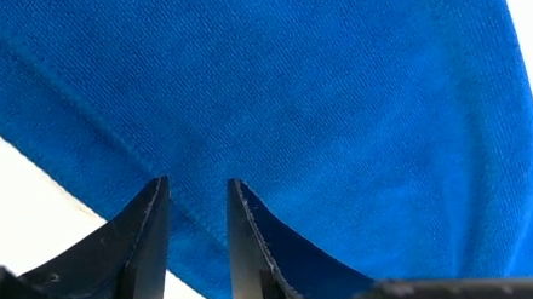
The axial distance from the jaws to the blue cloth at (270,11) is 4.4 cm.
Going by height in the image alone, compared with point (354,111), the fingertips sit lower.
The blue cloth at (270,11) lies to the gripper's right.
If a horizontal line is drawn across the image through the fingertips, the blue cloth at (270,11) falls above it.
